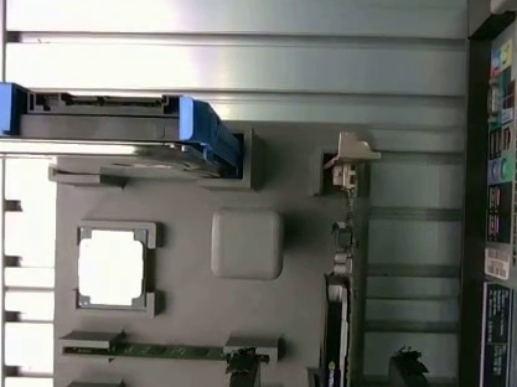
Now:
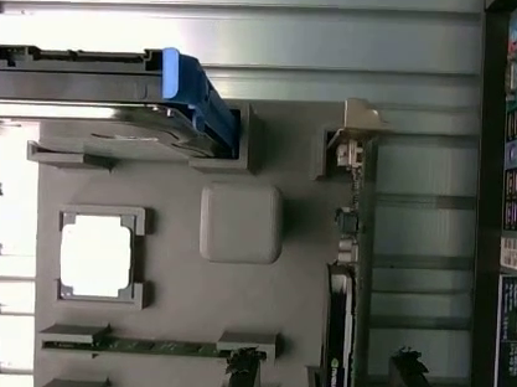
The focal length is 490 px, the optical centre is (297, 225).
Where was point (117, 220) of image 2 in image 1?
[130, 234]
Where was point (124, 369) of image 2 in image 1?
[138, 371]
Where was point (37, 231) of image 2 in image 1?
[56, 244]
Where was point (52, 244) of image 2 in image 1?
[70, 257]
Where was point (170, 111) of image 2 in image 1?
[184, 147]
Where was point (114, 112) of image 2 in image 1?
[136, 149]
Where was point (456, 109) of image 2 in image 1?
[443, 128]
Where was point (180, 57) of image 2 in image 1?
[194, 103]
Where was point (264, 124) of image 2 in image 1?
[265, 143]
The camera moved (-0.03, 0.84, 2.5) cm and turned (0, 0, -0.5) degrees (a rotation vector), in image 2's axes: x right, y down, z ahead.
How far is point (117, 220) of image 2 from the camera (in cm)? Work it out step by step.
Same point in image 1: (130, 234)
Lens distortion: small
Corrected for the turn = (130, 234) rotated by (0, 0, 0.5) degrees = (130, 233)
Disparity in x = 130 − 117 = 13 px
Pixels from centre = 130 − 297 = -167 px
Depth = (focal length × move right − pixels from centre × move ahead) ÷ disparity = (490 × (-0.03) − (-167) × 2.5) ÷ 13 = (-14.7 − (-417.5)) ÷ 13 = 402.8 ÷ 13 = 31.0 cm
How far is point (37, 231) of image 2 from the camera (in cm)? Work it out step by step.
Same point in image 1: (56, 244)
Lens distortion: small
Corrected for the turn = (56, 244) rotated by (0, 0, 0.5) degrees = (56, 242)
Disparity in x = 56 − 37 = 19 px
Pixels from centre = 56 − 297 = -241 px
Depth = (focal length × move right − pixels from centre × move ahead) ÷ disparity = (490 × (-0.03) − (-241) × 2.5) ÷ 19 = (-14.7 − (-602.5)) ÷ 19 = 587.8 ÷ 19 = 30.9 cm
